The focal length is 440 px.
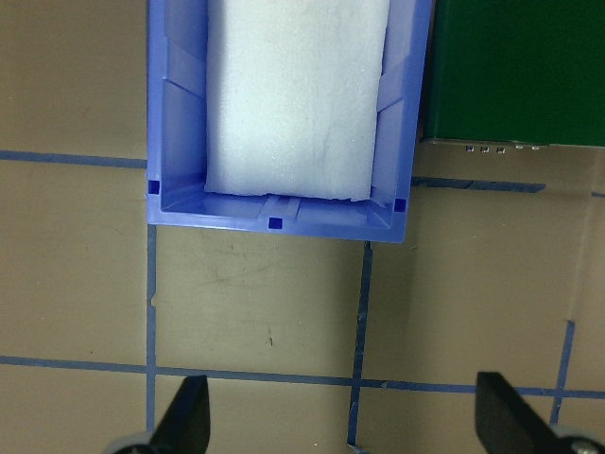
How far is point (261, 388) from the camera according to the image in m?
0.511

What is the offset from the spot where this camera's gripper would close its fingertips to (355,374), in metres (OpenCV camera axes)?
(0.047, 0.111, 0.348)

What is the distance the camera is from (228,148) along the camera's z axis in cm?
43.2

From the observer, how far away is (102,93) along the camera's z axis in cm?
45.5

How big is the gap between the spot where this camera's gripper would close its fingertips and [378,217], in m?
0.235

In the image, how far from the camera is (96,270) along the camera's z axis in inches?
19.16

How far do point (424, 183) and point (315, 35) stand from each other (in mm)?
188

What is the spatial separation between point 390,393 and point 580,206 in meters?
0.297

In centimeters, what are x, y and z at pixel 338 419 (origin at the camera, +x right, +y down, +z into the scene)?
(4.0, 22.5, 51.8)

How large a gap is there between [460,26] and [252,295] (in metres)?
0.335

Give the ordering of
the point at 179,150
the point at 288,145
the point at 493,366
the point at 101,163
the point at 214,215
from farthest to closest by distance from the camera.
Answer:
1. the point at 493,366
2. the point at 101,163
3. the point at 288,145
4. the point at 179,150
5. the point at 214,215

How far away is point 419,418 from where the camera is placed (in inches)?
20.40

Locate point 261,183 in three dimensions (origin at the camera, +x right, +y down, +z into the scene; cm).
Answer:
(-4.4, -4.6, 43.8)

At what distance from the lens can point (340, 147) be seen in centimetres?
43.3

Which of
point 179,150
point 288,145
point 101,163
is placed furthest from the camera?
point 101,163

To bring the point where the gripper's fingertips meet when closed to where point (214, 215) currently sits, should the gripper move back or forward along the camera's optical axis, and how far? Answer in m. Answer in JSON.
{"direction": "forward", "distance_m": 0.181}

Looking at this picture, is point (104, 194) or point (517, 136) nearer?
point (517, 136)

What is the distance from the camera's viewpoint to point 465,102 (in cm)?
38.6

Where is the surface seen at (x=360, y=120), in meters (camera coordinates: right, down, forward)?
(0.054, -0.106, 0.428)

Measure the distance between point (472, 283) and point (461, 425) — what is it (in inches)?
6.89

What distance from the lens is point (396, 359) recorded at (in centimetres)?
50.6

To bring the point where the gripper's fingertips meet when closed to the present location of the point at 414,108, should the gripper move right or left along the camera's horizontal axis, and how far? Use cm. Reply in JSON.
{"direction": "right", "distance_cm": 6.9}

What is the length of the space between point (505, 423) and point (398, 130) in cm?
25.3

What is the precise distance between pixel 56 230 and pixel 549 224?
0.540m

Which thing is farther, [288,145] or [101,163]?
[101,163]

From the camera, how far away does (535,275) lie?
489mm

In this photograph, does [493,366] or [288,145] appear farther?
[493,366]
